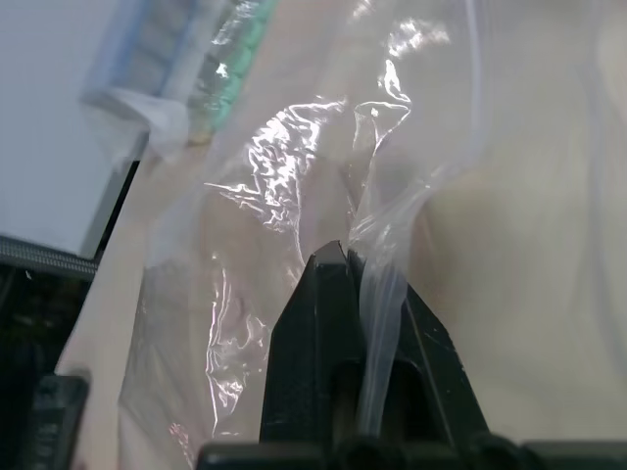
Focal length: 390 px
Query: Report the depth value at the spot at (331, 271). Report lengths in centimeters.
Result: 7.5cm
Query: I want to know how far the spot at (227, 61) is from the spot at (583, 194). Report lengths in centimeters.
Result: 36.2cm
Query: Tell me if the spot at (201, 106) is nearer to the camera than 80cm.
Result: yes
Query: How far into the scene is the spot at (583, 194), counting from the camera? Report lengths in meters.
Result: 0.162m
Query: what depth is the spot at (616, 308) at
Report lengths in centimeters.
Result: 14.3cm
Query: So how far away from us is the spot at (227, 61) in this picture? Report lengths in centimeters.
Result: 41.0cm
